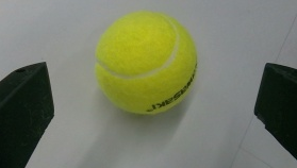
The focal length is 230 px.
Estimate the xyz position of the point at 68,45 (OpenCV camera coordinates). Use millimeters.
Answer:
(-66, -32, 188)

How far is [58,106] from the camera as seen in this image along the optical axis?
6.42 inches

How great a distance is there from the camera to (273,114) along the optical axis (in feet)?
0.284

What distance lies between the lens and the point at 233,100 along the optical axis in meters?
0.190

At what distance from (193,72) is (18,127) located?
97 millimetres

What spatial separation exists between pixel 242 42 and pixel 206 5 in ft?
0.172

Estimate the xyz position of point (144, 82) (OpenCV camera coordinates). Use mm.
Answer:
(-2, -1, 124)

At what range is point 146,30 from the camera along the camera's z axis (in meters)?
0.126

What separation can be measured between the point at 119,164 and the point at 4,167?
9.4 centimetres

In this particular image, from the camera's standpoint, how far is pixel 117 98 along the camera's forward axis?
0.135 m

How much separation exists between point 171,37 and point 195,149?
8.4 cm

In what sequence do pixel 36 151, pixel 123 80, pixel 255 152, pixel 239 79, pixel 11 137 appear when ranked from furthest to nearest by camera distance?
pixel 239 79 → pixel 255 152 → pixel 36 151 → pixel 123 80 → pixel 11 137

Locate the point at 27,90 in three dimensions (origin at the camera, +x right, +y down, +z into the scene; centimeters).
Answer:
(-4.1, 0.2, 7.7)

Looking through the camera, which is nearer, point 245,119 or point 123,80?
point 123,80

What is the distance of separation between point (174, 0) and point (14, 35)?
0.490 feet

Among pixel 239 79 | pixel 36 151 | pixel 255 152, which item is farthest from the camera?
pixel 239 79

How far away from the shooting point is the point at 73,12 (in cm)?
20.5

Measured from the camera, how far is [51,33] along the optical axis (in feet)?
0.628

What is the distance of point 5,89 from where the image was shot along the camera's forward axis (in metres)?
0.072

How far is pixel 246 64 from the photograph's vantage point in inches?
8.25

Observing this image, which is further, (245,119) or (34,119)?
(245,119)

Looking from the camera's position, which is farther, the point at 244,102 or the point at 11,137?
the point at 244,102

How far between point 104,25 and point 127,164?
0.391 feet
